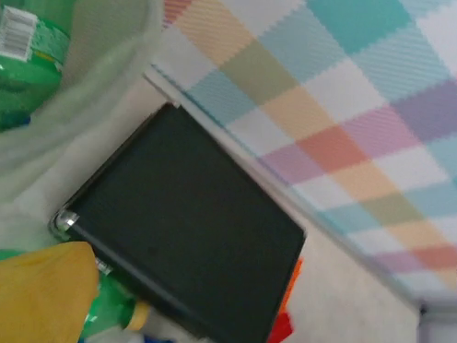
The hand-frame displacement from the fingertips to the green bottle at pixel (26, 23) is 15.6 cm left, 3.1 cm up and 16.3 cm forward.
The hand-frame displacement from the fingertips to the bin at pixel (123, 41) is 8.9 cm left, 2.3 cm up and 14.5 cm forward.
